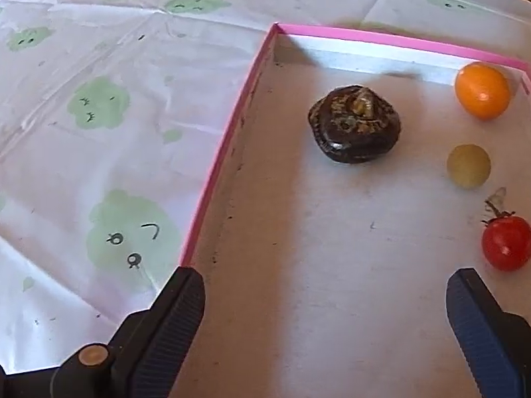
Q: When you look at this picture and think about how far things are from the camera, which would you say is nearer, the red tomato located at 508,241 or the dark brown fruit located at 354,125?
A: the red tomato
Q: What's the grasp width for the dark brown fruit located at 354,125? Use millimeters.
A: 46 mm
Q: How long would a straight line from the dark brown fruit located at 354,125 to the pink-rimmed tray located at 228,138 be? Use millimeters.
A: 63 mm
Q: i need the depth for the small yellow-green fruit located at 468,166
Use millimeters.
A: 200 mm
